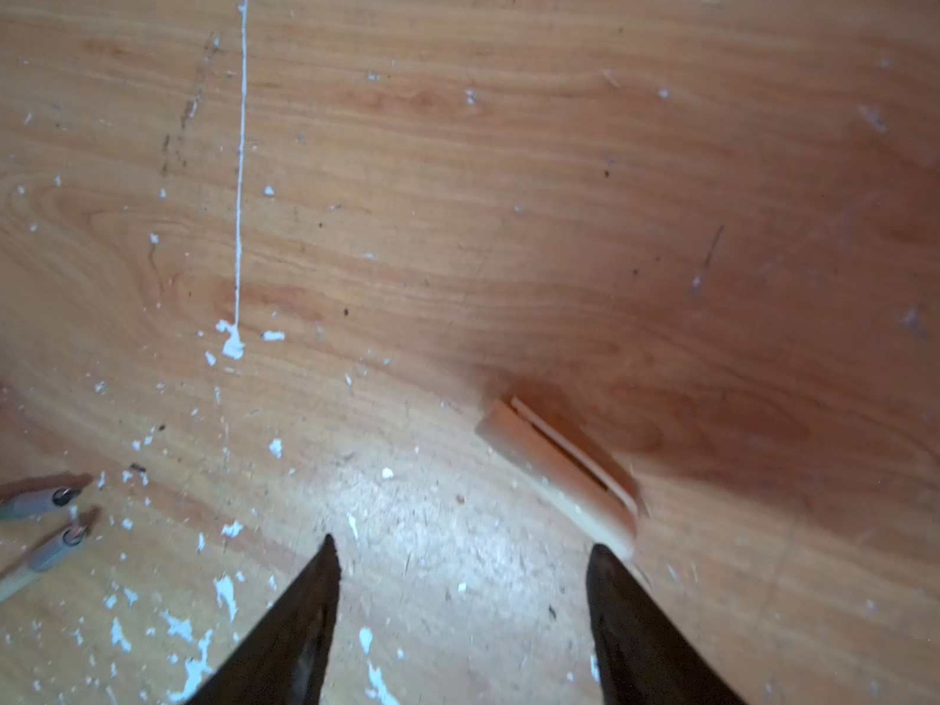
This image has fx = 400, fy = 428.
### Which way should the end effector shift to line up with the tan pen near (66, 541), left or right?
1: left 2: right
1: left

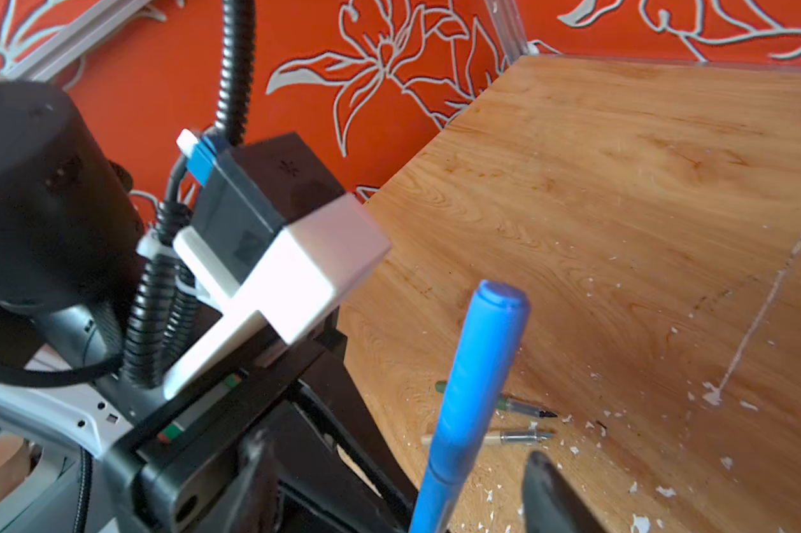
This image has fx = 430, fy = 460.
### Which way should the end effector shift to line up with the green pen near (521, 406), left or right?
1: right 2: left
1: right

